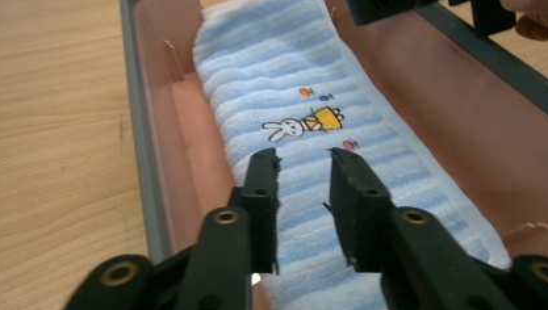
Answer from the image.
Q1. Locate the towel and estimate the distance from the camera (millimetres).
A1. (x=338, y=110), 217 millimetres

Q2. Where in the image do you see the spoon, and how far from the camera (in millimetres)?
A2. Not in frame.

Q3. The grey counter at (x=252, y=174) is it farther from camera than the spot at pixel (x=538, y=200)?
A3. No grey counter in view.

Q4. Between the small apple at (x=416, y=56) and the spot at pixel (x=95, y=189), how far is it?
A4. Not found.

